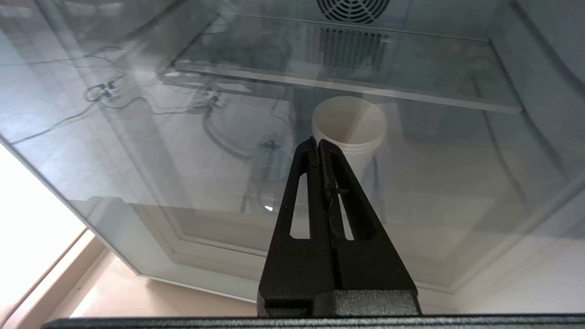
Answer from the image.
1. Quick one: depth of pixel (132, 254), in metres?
about 0.321 metres
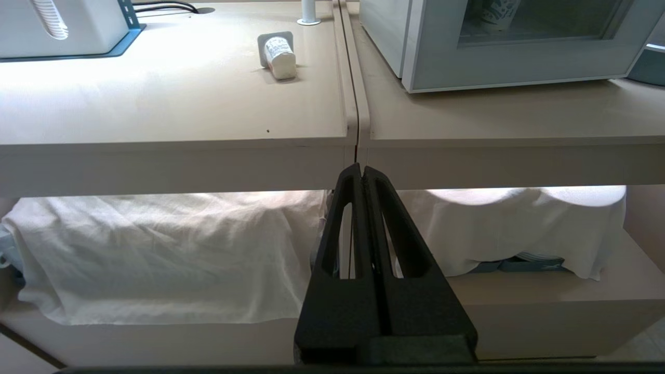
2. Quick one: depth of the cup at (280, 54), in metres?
about 0.547 metres
